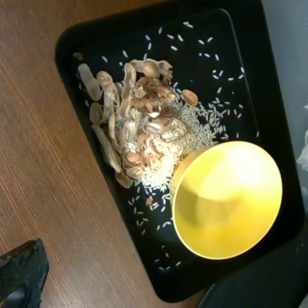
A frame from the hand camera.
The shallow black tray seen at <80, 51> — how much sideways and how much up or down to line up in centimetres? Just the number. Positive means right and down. -9.0, -4.7
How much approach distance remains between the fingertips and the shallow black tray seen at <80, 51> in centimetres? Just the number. 18.5
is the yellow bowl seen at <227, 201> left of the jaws no
